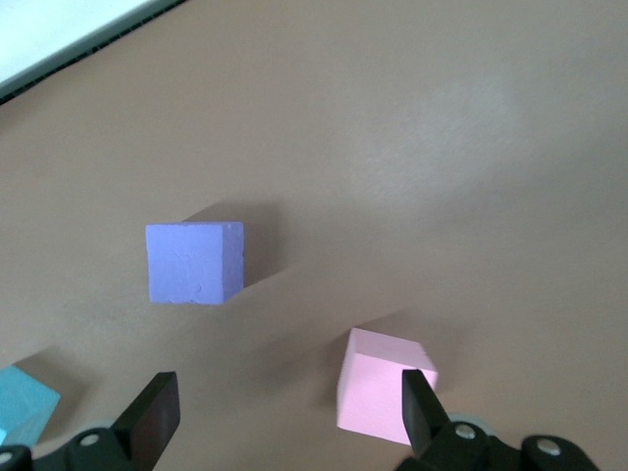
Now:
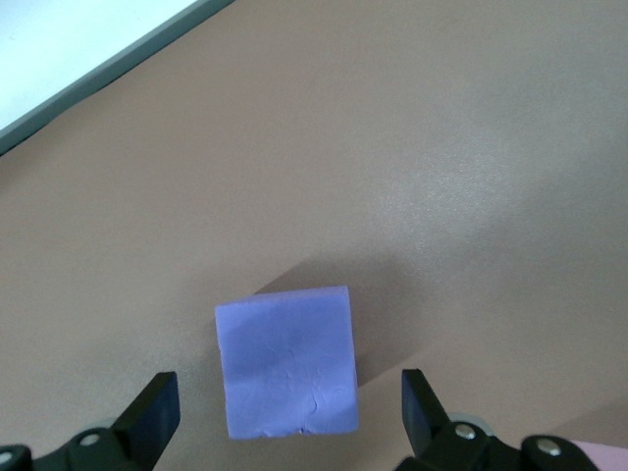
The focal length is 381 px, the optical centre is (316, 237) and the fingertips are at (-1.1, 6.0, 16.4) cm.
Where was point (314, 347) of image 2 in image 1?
[202, 255]
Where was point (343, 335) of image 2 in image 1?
[219, 250]
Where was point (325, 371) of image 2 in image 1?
[207, 269]
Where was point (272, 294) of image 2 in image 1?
[184, 222]
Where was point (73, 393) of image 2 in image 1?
[57, 277]
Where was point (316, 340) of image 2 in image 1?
[203, 251]
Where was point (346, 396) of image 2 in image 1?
[218, 284]
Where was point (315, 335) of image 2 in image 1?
[203, 249]
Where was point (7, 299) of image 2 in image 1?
[11, 209]
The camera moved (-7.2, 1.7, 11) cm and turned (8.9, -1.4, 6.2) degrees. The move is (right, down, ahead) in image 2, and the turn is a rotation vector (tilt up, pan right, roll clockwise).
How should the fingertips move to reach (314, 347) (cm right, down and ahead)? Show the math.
In image 1: (202, 255)
Lens distortion: small
Corrected for the turn = (202, 255) rotated by (-8.9, 1.4, -6.2) degrees = (216, 327)
Shift in x = 216 - 314 = -98 px
Pixels from centre = 216 - 316 = -100 px
Depth = (focal length × move right - pixels from centre × move ahead) / shift = (381 × (-7.2) - (-100) × 11) / (-98) = (-2743.2 - (-1100)) / (-98) = -1643.2 / (-98) = 16.8 cm
Right of the camera = (x - centre x) × depth / focal length = (314 - 316) × 16.8 / 381 = -0.1 cm
Down from the camera = (y - centre y) × depth / focal length = (347 - 237) × 16.8 / 381 = 4.9 cm
From the fingertips = (right, down, depth) - fingertips = (-0.1, 4.9, 16.8) - (-1.1, 6.0, 16.4) = (1.0, -1.1, 0.4) cm
If I closed now, would that point be between the fingertips? maybe
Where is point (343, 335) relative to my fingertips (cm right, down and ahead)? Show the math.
In image 1: (219, 250)
Lens distortion: small
Corrected for the turn = (219, 250) rotated by (-8.9, 1.4, -6.2) degrees = (232, 320)
Shift in x = 232 - 343 = -111 px
Pixels from centre = 232 - 316 = -84 px
Depth = (focal length × move right - pixels from centre × move ahead) / shift = (381 × (-7.2) - (-84) × 11) / (-111) = (-2743.2 - (-924)) / (-111) = -1819.2 / (-111) = 16.4 cm
Right of the camera = (x - centre x) × depth / focal length = (343 - 316) × 16.4 / 381 = 1.2 cm
Down from the camera = (y - centre y) × depth / focal length = (335 - 237) × 16.4 / 381 = 4.2 cm
From the fingertips = (right, down, depth) - fingertips = (1.2, 4.2, 16.4) - (-1.1, 6.0, 16.4) = (2.3, -1.8, 0.0) cm
If I closed now, would that point be between the fingertips? maybe
